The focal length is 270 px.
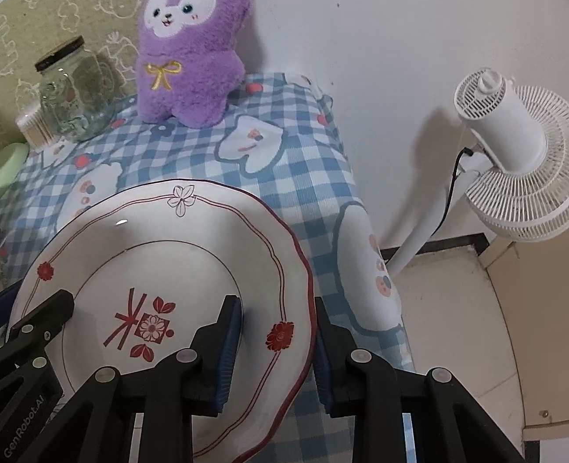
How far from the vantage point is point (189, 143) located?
26.0 cm

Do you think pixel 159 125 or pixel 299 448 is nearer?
pixel 299 448

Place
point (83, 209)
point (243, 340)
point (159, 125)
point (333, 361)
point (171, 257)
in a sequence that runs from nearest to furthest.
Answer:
point (333, 361)
point (243, 340)
point (171, 257)
point (83, 209)
point (159, 125)

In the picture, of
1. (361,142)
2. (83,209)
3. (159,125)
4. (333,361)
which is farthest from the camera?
(361,142)

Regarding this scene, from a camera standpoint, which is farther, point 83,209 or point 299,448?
point 83,209

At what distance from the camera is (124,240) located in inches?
5.90

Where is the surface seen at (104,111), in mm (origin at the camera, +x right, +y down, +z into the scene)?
(-240, -164, 279)

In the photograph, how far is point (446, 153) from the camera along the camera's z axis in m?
0.54

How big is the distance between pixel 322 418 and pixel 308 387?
2.1 cm

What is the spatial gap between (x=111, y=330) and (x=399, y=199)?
0.70 metres

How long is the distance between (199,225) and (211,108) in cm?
17.8

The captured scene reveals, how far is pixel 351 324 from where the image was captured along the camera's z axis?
160mm

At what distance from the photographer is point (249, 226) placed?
0.13 m

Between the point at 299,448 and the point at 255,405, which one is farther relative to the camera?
the point at 299,448

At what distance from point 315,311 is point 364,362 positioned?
31 millimetres

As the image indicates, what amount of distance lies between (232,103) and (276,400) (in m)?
0.31

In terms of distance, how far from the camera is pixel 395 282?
3.138ft

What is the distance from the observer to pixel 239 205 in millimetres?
138

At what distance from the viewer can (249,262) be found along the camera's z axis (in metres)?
0.13

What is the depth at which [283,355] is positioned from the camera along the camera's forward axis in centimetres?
9.2

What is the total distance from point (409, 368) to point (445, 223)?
86.6 cm

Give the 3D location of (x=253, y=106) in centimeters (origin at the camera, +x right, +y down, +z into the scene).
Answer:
(-3.5, -14.9, 29.6)

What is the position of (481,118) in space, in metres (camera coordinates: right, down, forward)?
(0.253, -0.145, 0.254)
